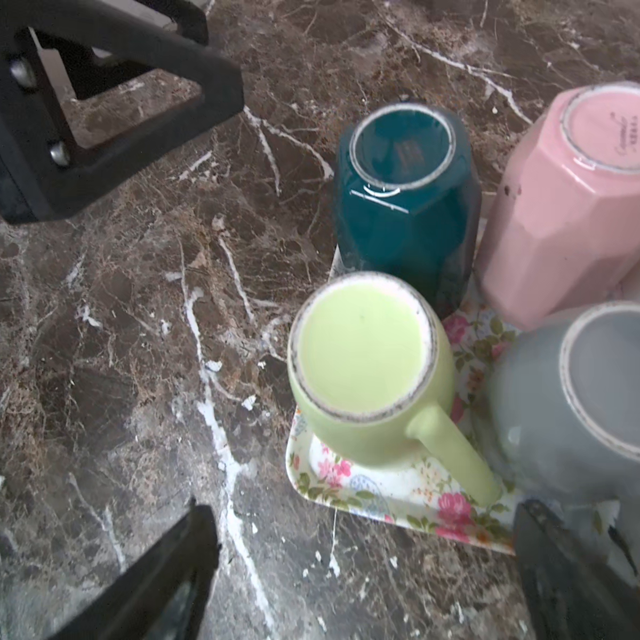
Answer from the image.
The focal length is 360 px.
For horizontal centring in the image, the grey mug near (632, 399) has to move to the left.
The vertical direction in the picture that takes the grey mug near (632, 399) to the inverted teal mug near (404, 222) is up.
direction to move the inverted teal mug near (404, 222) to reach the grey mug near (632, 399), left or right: right
